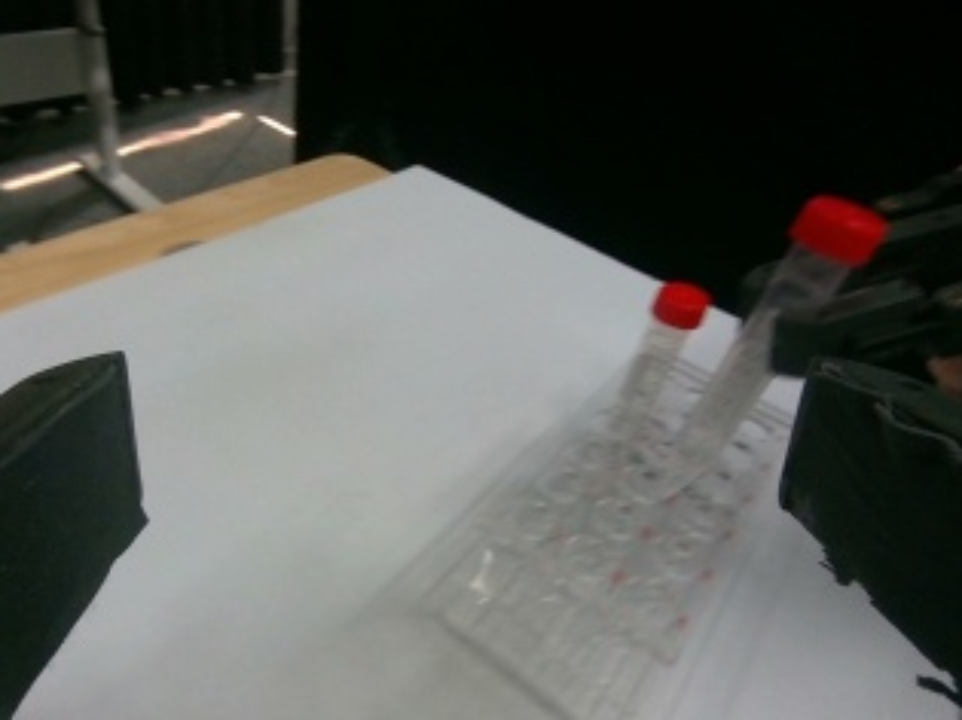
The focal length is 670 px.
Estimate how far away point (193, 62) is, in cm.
231.3
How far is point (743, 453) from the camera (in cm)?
38.2
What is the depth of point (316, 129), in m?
1.587
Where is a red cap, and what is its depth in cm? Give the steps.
Location: (841, 227)
Edges: (803, 211), (874, 247)
Size in the image = √((874 − 803)² + (247 − 211)²) = 80 px
True size ≈ 2.1 cm
Depth = focal length × true size ÷ size in the image = 670 × 2.1 ÷ 80 = 17.6 cm
